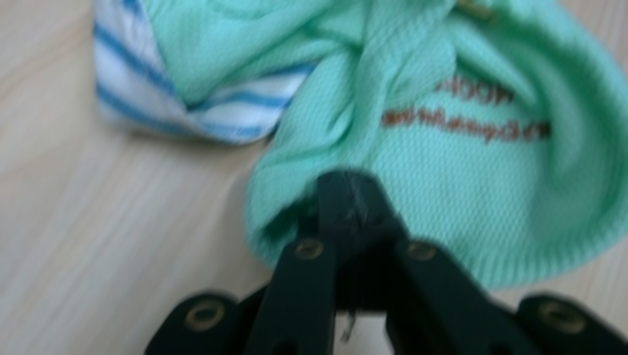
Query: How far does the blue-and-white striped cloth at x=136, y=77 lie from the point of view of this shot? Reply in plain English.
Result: The camera is separated from the blue-and-white striped cloth at x=136, y=77 by 10.0 cm.
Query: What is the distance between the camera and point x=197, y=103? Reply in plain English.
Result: The distance between the lens and point x=197, y=103 is 11.2 cm.
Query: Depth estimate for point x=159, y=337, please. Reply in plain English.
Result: Judging by eye, point x=159, y=337 is 5.2 cm from the camera.
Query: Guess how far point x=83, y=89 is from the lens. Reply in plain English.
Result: From the viewpoint of this photo, point x=83, y=89 is 11.3 cm away.
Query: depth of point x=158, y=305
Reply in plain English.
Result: The z-distance from the camera to point x=158, y=305 is 10.0 cm.
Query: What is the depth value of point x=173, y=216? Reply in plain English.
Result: The camera sees point x=173, y=216 at a depth of 10.7 cm.
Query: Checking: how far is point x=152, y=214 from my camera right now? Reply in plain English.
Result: From where the picture was taken, point x=152, y=214 is about 10.6 cm away.
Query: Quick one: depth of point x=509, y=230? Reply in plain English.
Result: Judging by eye, point x=509, y=230 is 10.3 cm from the camera.
